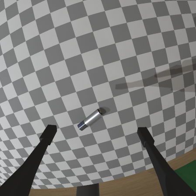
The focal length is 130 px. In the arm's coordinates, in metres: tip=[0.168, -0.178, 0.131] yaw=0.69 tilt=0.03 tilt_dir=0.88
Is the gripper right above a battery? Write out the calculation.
Battery: at (89, 120)
Spot straight below the gripper: (96, 95)
Offset right in the image ~ -0.011 m
Offset up in the image ~ -0.042 m
Image right, in the arm's axes = (cos(yaw), sin(yaw)) = (cos(0.69), sin(0.69)) = (0.771, 0.637)
Image up, in the arm's axes = (-sin(yaw), cos(yaw)) = (-0.637, 0.771)
Move = offset right * image right + offset up * image up = -0.011 * (0.771, 0.637) + (-0.042) * (-0.637, 0.771) = (0.018, -0.039) m
New position = tip + move = (0.168, -0.178) + (0.018, -0.039) = (0.186, -0.217) m
Length of the move = sqrt(0.018**2 + (-0.039)**2) = 0.043 m
Lined up (within 0.02 m)? 0.043 >= 0.02, so no
